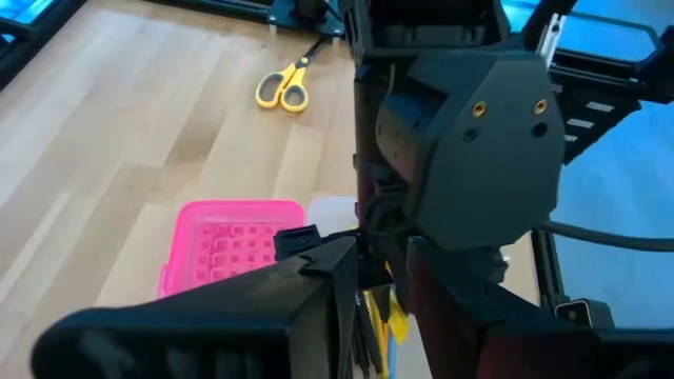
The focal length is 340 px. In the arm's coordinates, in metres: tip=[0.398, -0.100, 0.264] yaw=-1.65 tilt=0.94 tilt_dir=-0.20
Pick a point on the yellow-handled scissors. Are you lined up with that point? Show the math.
Yellow-handled scissors: at (282, 86)
Going straight down, the gripper lands at: (307, 361)
Gap right in the image ≈ -0.057 m
Gap up in the image ≈ 0.362 m
Image right, in the arm's axes = (cos(yaw), sin(yaw)) = (cos(-1.65), sin(-1.65)) = (-0.079, -0.997)
Image up, in the arm's axes = (-sin(yaw), cos(yaw)) = (0.997, -0.079)
Move = gap right · image right + gap up · image up = -0.057 · (-0.079, -0.997) + 0.362 · (0.997, -0.079) = (0.365, 0.028) m
Target = tip + move = (0.398, -0.100) + (0.365, 0.028) = (0.763, -0.072) m
Distance to move = √(0.365² + 0.028²) = 0.366 m
Lined up (within 0.02 m)? 0.366 ≥ 0.02, so no
